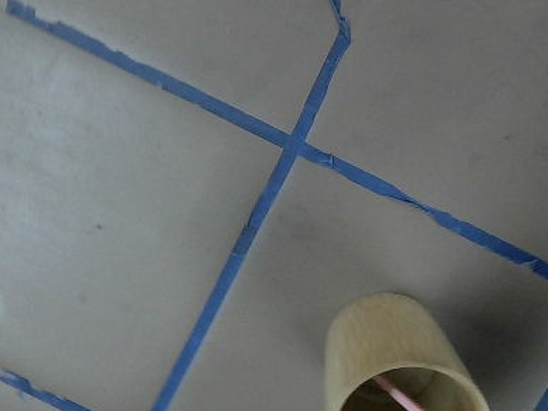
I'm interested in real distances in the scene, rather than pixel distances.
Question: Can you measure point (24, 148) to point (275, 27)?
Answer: 18.6 cm

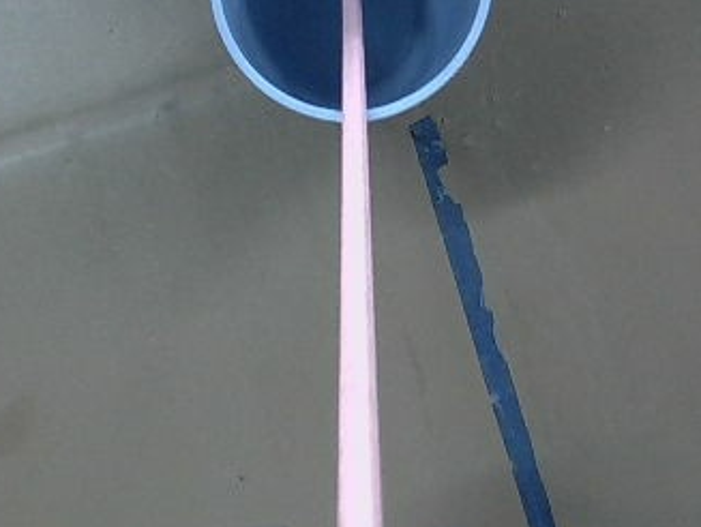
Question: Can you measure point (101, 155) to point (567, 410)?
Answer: 20.7 cm

